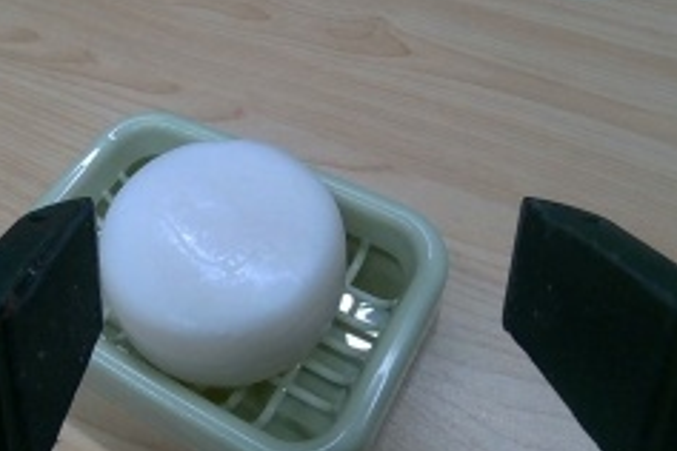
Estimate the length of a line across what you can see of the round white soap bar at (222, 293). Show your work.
Actual size ≈ 6.6 cm
Edge pixels: (222, 141), (222, 386)
Size in pixels = 386 - 141 = 245 px
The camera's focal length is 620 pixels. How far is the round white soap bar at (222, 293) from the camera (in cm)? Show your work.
Depth = focal length · actual size / size in pixels = 620 · 6.6 / 245 = 16.7 cm
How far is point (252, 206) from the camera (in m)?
0.16
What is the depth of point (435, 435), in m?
0.17
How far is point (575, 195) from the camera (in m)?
0.22
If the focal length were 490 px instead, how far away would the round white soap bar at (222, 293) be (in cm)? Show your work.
Depth = focal length · actual size / size in pixels = 490 · 6.6 / 245 = 13.2 cm
